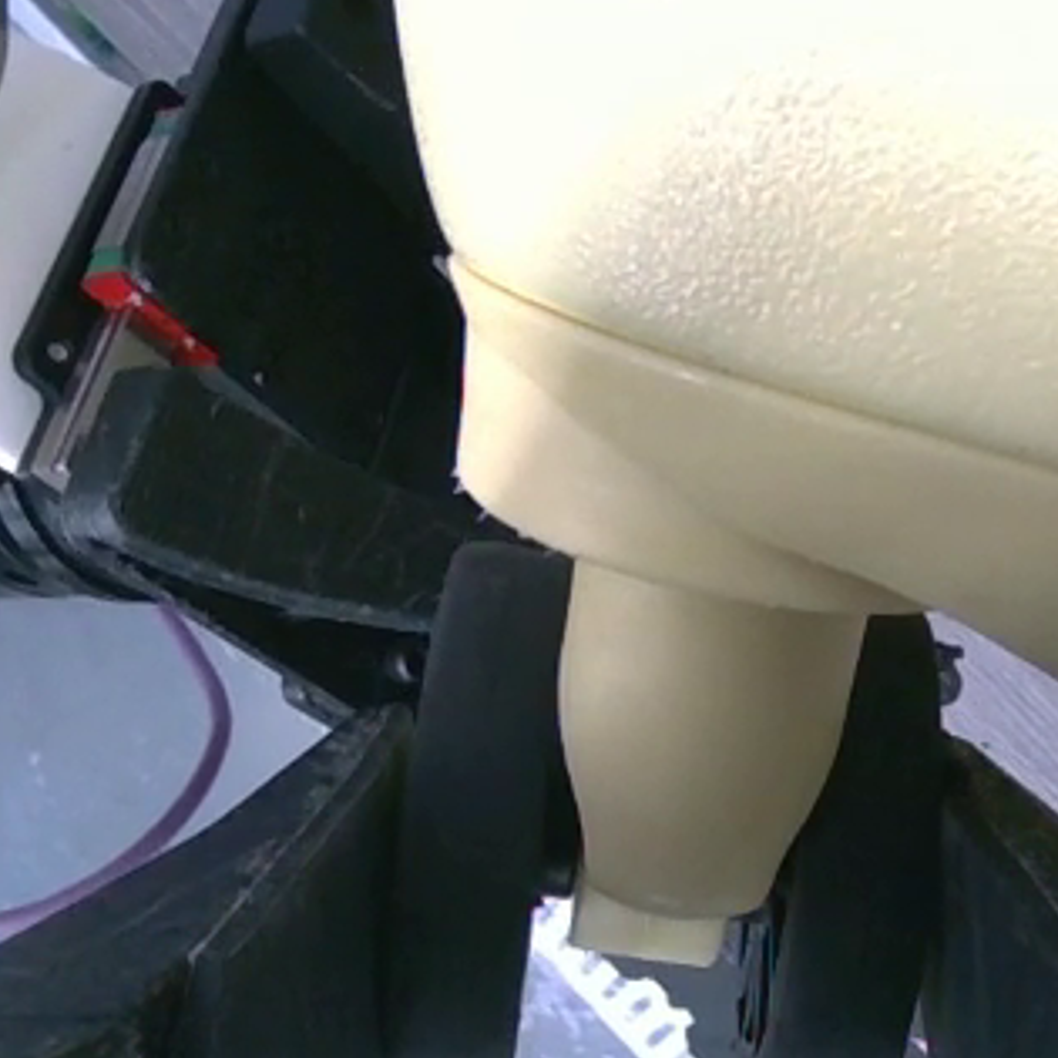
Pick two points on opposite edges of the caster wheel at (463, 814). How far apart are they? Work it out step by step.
Physical size: about 1.3 cm
Edges: (405, 807), (555, 826)
Size in pixels = sqrt((555 - 405)^2 + (826 - 807)^2) = 151 px
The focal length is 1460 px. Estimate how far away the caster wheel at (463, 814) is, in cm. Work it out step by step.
Distance from the camera = focal length * physical size / size in pixels = 1460 * 1.3 / 151 = 12.6 cm
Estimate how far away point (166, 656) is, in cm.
55.3
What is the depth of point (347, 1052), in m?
0.115
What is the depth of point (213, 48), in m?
0.198
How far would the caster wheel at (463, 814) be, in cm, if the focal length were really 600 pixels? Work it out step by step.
Distance from the camera = focal length * physical size / size in pixels = 600 * 1.3 / 151 = 5.2 cm
